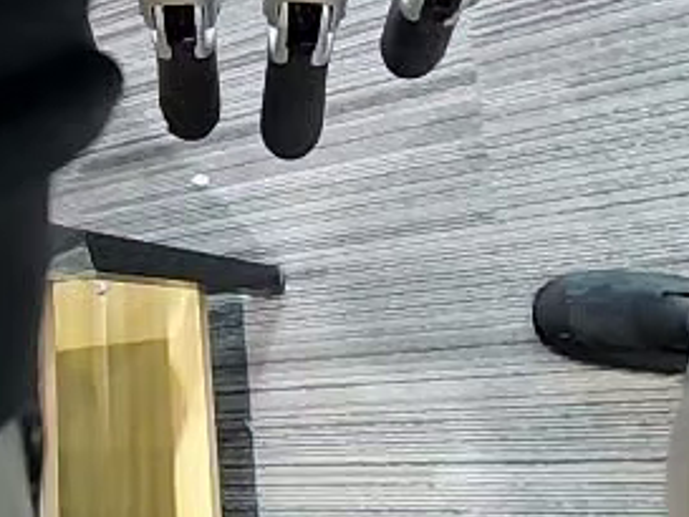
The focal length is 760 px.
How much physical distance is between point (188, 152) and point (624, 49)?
37.8 centimetres

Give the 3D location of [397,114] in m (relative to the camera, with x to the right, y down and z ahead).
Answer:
(0.043, -0.119, 0.634)

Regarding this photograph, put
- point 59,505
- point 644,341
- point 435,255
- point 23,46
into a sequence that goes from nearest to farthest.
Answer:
point 23,46 < point 59,505 < point 644,341 < point 435,255

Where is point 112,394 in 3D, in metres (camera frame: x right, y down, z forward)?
(-0.166, 0.098, 0.542)

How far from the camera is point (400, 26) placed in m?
0.163

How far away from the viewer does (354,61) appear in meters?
0.649

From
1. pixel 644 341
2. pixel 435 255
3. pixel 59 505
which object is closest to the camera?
pixel 59 505

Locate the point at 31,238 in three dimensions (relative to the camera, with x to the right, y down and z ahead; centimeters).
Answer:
(-2.6, -0.2, 6.0)

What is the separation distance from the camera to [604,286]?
55.6 centimetres

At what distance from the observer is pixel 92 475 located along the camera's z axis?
1.667ft

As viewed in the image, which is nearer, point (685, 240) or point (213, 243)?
point (685, 240)

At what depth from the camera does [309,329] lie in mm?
655

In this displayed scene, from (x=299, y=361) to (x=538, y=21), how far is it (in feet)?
1.097

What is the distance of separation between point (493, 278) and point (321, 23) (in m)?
0.473

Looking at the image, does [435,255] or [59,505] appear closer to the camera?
[59,505]

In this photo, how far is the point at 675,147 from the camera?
0.562 meters

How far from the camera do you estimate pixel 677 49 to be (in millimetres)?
564

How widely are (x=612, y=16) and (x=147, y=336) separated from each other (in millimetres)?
420

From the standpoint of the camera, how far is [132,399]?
559mm

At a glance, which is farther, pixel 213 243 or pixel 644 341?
pixel 213 243

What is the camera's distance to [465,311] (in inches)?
23.95

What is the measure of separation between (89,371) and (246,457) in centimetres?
20.0

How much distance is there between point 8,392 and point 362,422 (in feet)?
1.916
